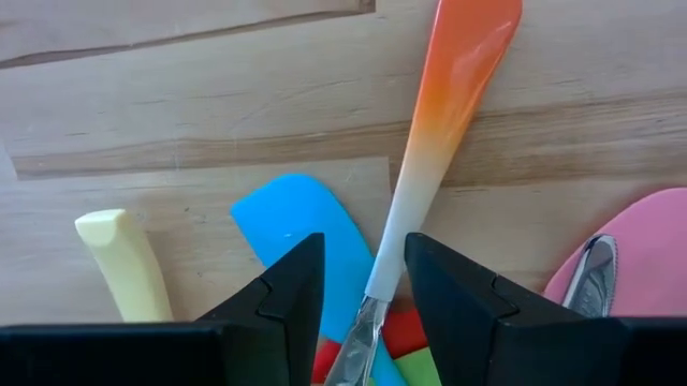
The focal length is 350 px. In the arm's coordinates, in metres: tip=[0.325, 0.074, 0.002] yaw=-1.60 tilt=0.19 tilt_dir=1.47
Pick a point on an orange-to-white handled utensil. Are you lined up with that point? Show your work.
Orange-to-white handled utensil: pixel (436, 139)
Going straight down, the gripper lands at: (379, 238)
Error right in the picture ≈ 0.016 m
Error up in the picture ≈ 0.033 m
Picture right, in the arm's axes = (cos(yaw), sin(yaw)) = (cos(-1.60), sin(-1.60)) = (-0.029, -1.000)
Picture up, in the arm's axes = (-sin(yaw), cos(yaw)) = (1.000, -0.029)
Move = error right × picture right + error up × picture up = 0.016 × (-0.029, -1.000) + 0.033 × (1.000, -0.029) = (0.033, -0.017) m
Target = tip + move = (0.325, 0.074) + (0.033, -0.017) = (0.358, 0.057) m
Length of the move = √(0.033² + (-0.017)²) = 0.037 m
Lined up (within 0.02 m)? 0.037 ≥ 0.02, so no
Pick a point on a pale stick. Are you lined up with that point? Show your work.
Pale stick: pixel (118, 257)
Going straight down, the gripper lands at: (379, 238)
Error right in the picture ≈ -0.102 m
Error up in the picture ≈ -0.017 m
Picture right, in the arm's axes = (cos(yaw), sin(yaw)) = (cos(-1.60), sin(-1.60)) = (-0.029, -1.000)
Picture up, in the arm's axes = (-sin(yaw), cos(yaw)) = (1.000, -0.029)
Move = error right × picture right + error up × picture up = -0.102 × (-0.029, -1.000) + (-0.017) × (1.000, -0.029) = (-0.014, 0.102) m
Target = tip + move = (0.325, 0.074) + (-0.014, 0.102) = (0.311, 0.176) m
Length of the move = √((-0.014)² + 0.102²) = 0.103 m
Lined up (within 0.02 m)? 0.103 ≥ 0.02, so no
